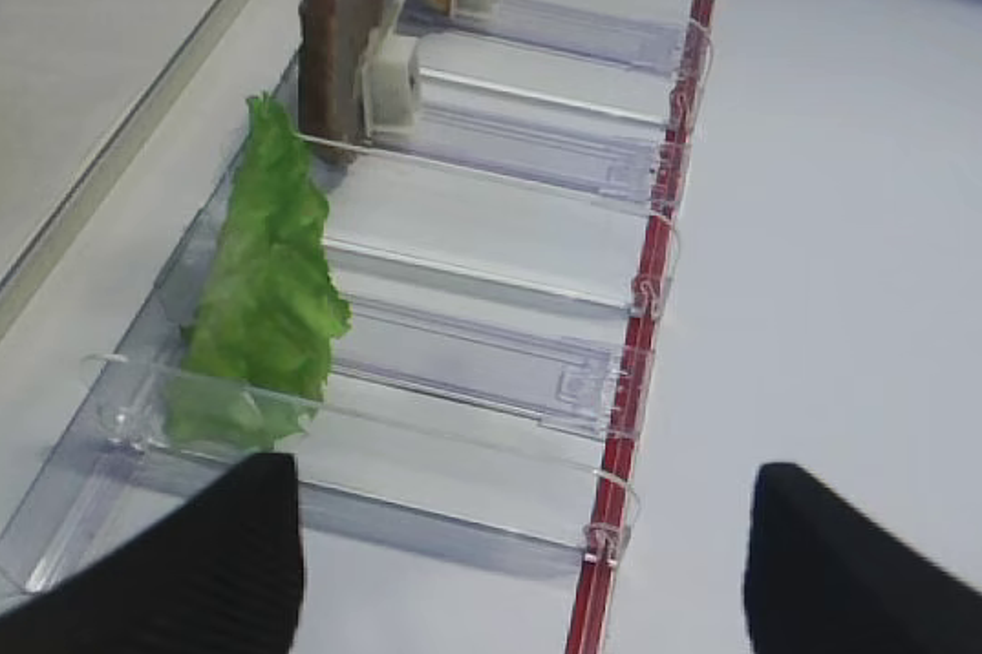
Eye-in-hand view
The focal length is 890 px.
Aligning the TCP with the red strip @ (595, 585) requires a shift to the right.
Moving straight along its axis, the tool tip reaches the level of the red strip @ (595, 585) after 134 millimetres.
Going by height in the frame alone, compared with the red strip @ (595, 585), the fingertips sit higher.
